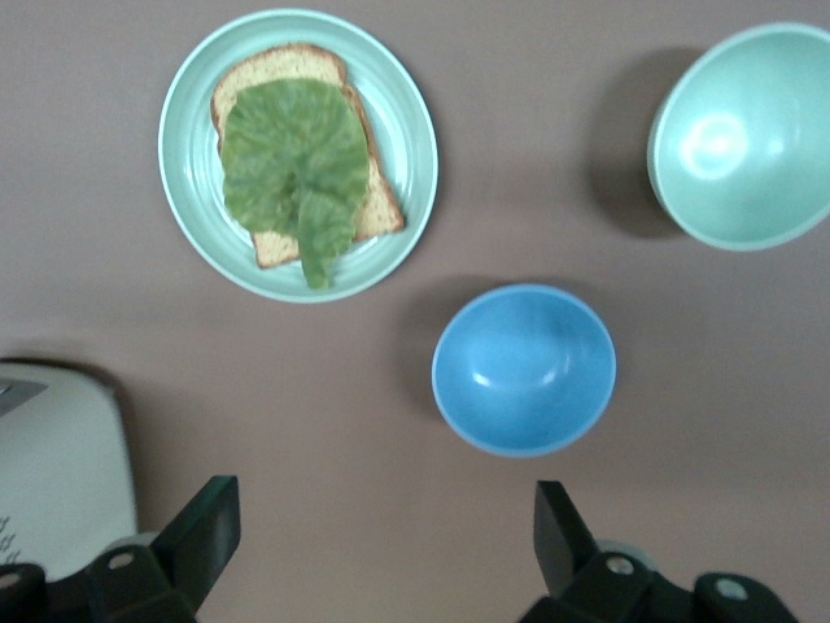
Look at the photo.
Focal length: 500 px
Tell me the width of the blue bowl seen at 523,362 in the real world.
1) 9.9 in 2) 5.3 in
2
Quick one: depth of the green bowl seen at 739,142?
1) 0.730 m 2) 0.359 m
2
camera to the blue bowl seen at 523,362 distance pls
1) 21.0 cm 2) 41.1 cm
2
